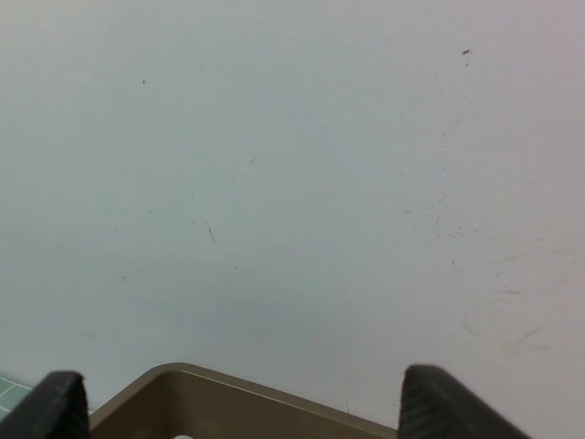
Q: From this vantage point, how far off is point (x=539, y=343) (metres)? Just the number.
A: 0.57
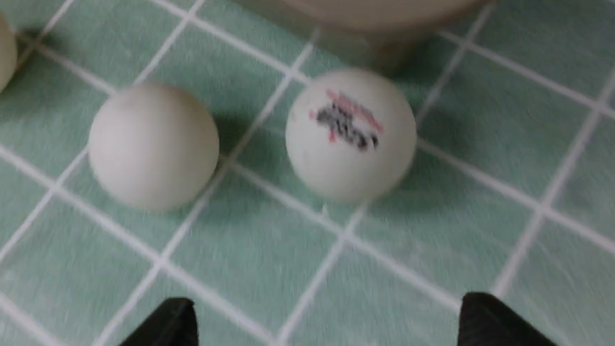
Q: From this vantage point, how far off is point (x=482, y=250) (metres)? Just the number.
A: 0.20
